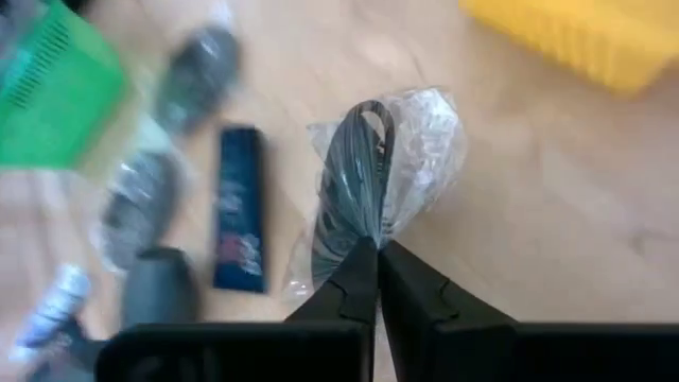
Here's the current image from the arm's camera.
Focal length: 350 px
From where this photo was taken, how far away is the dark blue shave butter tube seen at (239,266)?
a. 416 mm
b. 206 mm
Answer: b. 206 mm
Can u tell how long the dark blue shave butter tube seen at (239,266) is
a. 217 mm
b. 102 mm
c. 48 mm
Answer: b. 102 mm
